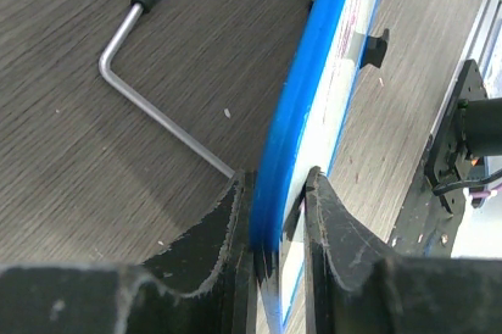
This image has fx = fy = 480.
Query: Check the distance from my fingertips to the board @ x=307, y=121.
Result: About 5.2 cm.
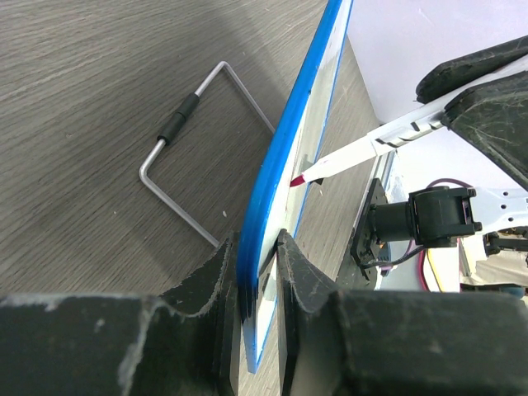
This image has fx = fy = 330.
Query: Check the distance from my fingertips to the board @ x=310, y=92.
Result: About 6.8 cm.
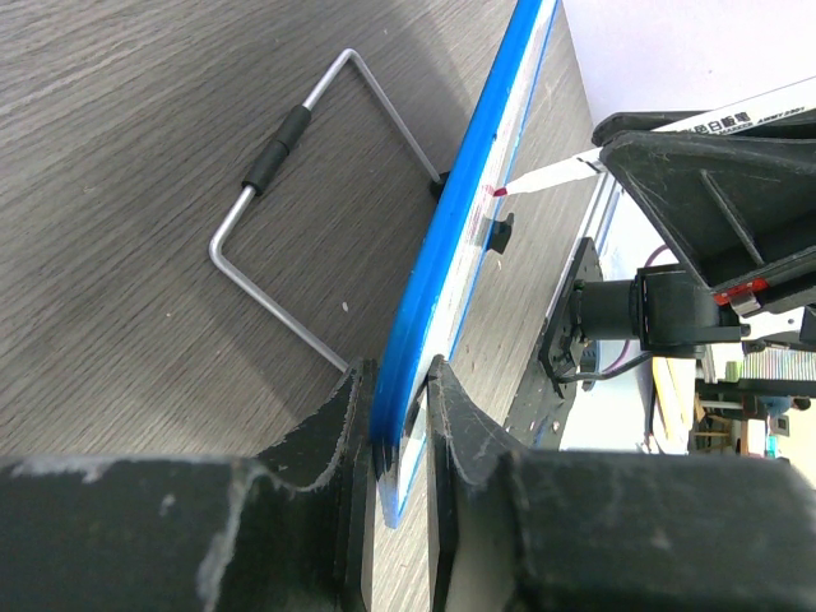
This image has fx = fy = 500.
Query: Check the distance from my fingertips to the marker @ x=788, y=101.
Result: About 16.9 cm.
